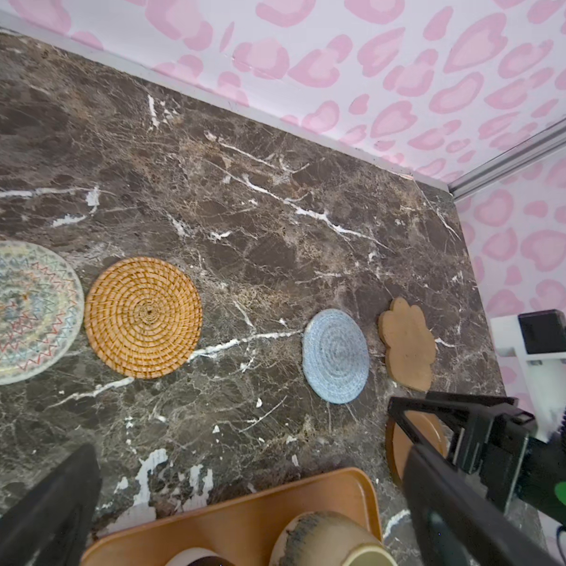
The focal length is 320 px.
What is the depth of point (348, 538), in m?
0.25
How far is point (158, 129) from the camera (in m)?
0.36
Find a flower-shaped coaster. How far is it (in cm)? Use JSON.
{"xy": [407, 337], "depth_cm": 46.3}
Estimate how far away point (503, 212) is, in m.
0.65
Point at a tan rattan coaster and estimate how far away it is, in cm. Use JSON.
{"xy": [142, 310], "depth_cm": 29.5}
